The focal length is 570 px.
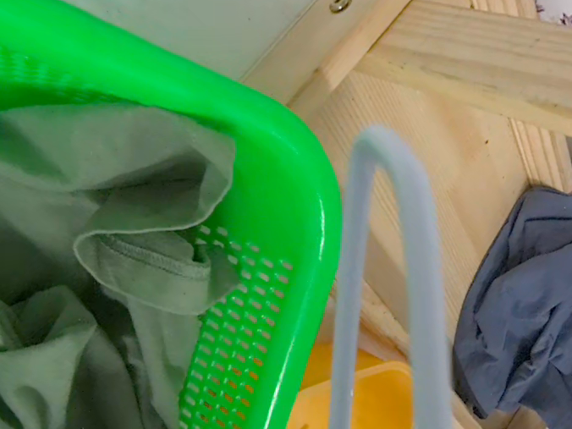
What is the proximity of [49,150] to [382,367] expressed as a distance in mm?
237

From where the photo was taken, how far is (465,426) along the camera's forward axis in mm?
527

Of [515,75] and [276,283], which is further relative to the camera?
[276,283]

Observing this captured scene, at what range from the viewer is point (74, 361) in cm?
27.1

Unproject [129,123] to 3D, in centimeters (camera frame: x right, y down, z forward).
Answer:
(-5.5, -3.0, 25.1)

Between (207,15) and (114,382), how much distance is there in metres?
0.18

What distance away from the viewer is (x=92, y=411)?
1.024 ft

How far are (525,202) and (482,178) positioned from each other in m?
0.07

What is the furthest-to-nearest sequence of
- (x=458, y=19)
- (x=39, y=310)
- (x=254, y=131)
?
1. (x=458, y=19)
2. (x=39, y=310)
3. (x=254, y=131)

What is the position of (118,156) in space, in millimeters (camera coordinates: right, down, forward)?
(-62, -19, 263)

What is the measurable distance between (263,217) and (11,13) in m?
0.14

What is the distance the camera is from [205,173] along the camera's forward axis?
25.3cm

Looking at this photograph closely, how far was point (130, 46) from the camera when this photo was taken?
225 mm

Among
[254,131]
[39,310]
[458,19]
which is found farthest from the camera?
[458,19]

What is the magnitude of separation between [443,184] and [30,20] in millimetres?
335

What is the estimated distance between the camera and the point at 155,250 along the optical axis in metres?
0.27

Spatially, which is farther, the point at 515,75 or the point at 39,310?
the point at 39,310

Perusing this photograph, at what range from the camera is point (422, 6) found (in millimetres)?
337

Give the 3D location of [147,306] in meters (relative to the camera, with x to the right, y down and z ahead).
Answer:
(-0.062, 0.043, 0.298)

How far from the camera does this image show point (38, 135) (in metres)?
0.27

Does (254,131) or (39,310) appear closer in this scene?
(254,131)

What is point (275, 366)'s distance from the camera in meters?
0.30

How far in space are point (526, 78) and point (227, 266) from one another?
0.572 ft
